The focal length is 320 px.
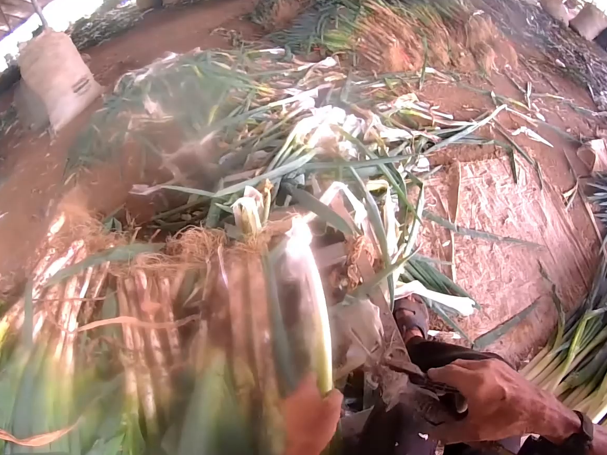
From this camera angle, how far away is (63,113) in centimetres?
179.9

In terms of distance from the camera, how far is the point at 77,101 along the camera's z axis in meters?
1.800

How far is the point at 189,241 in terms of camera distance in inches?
27.59

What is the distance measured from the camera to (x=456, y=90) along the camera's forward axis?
4.837 feet

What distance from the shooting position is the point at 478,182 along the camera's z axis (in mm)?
1091

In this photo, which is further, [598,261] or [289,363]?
[598,261]

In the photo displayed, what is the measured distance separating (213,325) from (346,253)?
31.2 centimetres

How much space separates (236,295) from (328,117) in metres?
0.947

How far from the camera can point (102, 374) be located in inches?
17.32

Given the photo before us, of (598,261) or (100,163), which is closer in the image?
(598,261)

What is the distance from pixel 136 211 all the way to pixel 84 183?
566 millimetres

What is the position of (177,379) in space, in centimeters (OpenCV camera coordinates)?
(-21.2, 25.6, 47.3)

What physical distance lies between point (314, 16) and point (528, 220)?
5.779 feet

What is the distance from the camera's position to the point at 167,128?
57.07 inches

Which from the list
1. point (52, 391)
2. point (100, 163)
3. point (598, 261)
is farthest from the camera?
point (100, 163)

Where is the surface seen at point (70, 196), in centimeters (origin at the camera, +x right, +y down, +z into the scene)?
(-123.1, -19.4, 138.3)

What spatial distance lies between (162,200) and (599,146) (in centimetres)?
199.5

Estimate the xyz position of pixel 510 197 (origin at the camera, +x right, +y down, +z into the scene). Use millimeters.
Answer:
(780, -127, 1026)

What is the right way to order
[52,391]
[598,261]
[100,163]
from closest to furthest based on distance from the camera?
[52,391]
[598,261]
[100,163]

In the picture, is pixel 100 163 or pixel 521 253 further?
pixel 100 163

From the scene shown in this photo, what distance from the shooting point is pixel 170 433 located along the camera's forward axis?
40.9 centimetres

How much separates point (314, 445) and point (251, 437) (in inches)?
6.00

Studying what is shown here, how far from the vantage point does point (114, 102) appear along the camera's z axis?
1.585 m
